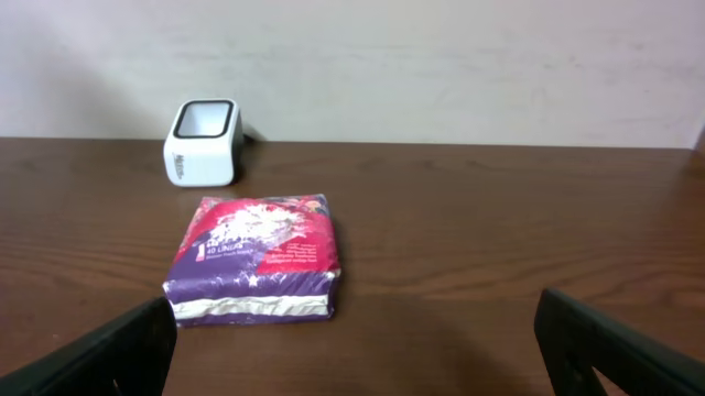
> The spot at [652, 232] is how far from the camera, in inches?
roughly 15.4 in
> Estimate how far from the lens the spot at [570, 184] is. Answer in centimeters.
roughly 48.6 cm
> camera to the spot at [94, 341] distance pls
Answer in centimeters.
roughly 6.9 cm
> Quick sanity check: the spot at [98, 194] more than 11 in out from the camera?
yes
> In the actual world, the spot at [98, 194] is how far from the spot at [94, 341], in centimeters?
roughly 48.8 cm
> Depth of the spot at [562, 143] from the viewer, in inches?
roughly 23.5 in
